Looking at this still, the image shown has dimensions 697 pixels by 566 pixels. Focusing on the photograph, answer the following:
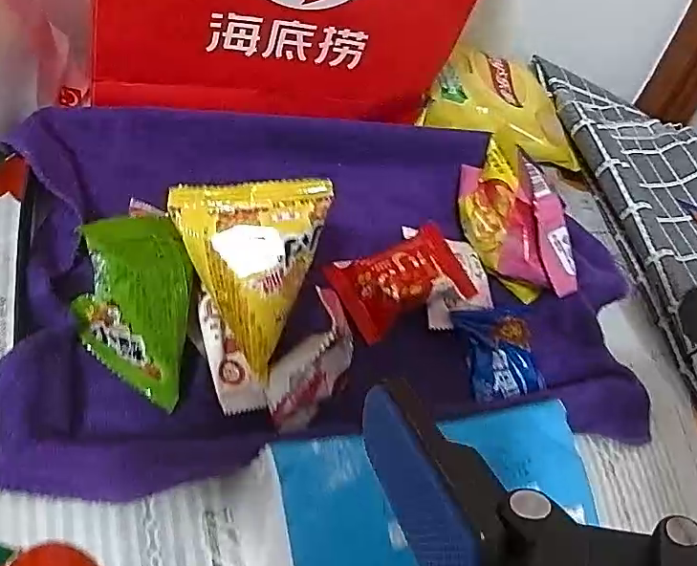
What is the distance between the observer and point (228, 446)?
23.0 cm

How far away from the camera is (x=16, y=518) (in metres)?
0.21

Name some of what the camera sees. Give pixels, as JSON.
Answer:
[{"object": "purple cloth", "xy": [93, 427]}]

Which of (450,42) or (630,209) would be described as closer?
(450,42)

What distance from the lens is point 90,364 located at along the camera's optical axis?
25.5cm

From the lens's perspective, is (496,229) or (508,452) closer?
(508,452)

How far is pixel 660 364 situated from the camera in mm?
410

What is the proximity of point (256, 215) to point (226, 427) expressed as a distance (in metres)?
0.10

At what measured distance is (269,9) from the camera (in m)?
0.30

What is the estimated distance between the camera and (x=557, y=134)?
48.7 centimetres

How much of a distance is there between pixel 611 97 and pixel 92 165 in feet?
1.85

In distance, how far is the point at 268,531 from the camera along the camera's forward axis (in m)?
0.21

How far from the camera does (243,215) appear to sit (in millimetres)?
245

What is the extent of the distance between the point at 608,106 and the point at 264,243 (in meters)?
0.49

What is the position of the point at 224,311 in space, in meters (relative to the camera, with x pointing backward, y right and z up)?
(-0.253, -0.054, -0.013)

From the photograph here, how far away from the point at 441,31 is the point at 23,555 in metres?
0.36

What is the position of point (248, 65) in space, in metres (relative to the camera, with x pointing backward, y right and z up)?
(-0.326, -0.055, 0.128)
